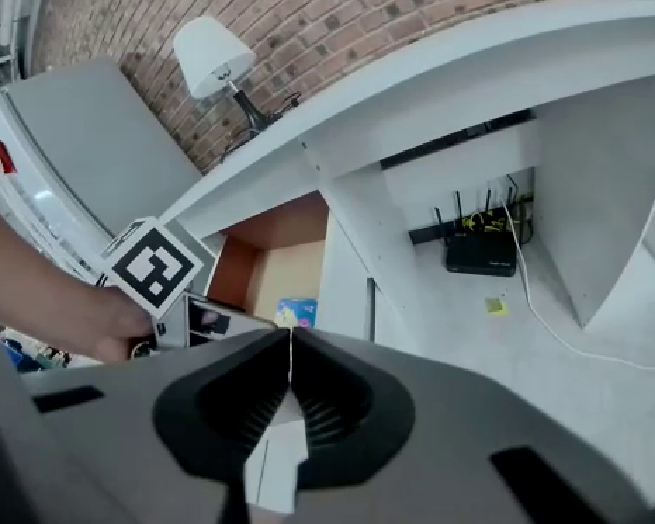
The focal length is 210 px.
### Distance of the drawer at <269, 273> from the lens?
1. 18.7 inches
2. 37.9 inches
1

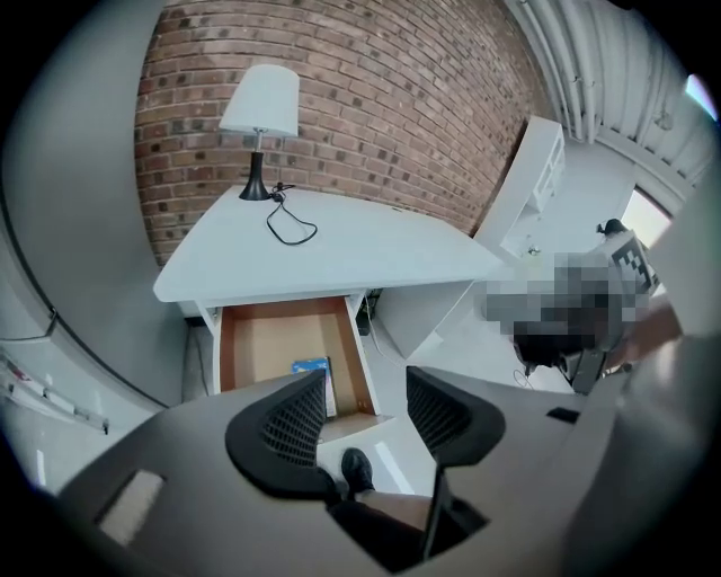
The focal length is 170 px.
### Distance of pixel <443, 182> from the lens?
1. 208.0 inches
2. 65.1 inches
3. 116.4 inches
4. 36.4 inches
4

